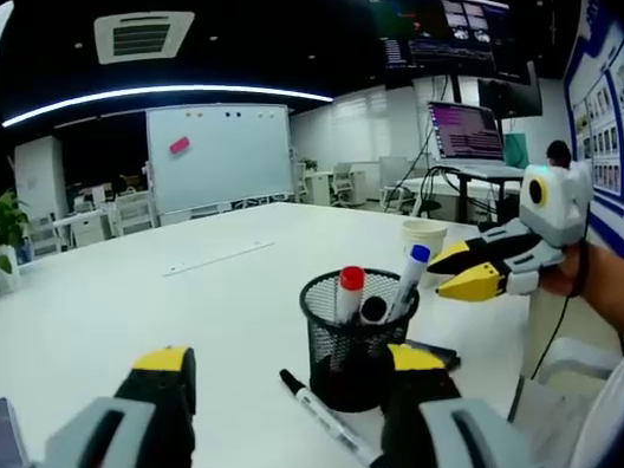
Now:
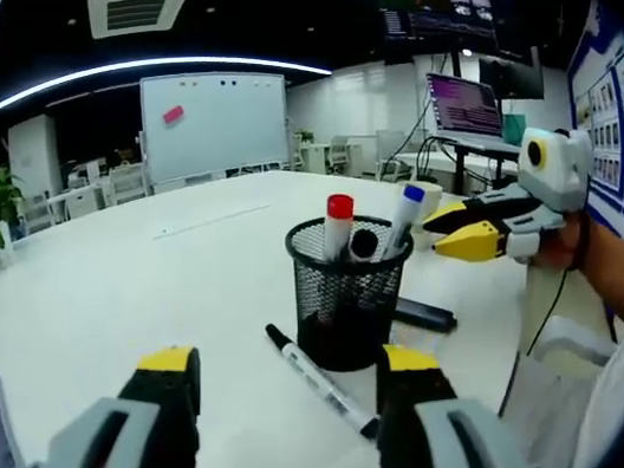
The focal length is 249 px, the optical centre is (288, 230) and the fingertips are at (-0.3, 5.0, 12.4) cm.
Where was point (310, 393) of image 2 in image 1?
[323, 433]
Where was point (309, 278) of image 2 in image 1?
[322, 335]
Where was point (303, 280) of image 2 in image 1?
[316, 336]
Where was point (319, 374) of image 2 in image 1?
[331, 416]
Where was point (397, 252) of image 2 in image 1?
[404, 309]
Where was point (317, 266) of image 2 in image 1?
[329, 328]
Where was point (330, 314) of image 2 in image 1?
[341, 364]
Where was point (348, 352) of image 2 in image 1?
[357, 395]
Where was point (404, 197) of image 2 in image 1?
[411, 258]
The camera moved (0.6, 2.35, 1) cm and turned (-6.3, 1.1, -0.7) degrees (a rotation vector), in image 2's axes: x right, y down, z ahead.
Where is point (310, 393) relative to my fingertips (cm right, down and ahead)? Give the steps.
Same point in image 1: (323, 433)
Lens distortion: too large to triangulate
Depth ≈ 15.1 cm
Right of the camera ≈ 1.6 cm
Down from the camera ≈ 11.8 cm
From the fingertips = (right, down, depth) − fingertips = (1.6, 11.8, 15.1) − (-0.3, 5.0, 12.4) = (1.9, 6.8, 2.7) cm
Is that point where the fingertips would close? no
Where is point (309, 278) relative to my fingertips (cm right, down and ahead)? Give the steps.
Same point in image 1: (322, 335)
Lens distortion: too large to triangulate
Depth ≈ 15.0 cm
Right of the camera = (x − centre x) × depth ÷ focal length = (309 − 288) × 15.0 ÷ 249 = 1.3 cm
Down from the camera = (y − centre y) × depth ÷ focal length = (278 − 230) × 15.0 ÷ 249 = 2.9 cm
From the fingertips = (right, down, depth) − fingertips = (1.3, 2.9, 15.0) − (-0.3, 5.0, 12.4) = (1.6, -2.1, 2.6) cm
Is that point where the fingertips would close? no
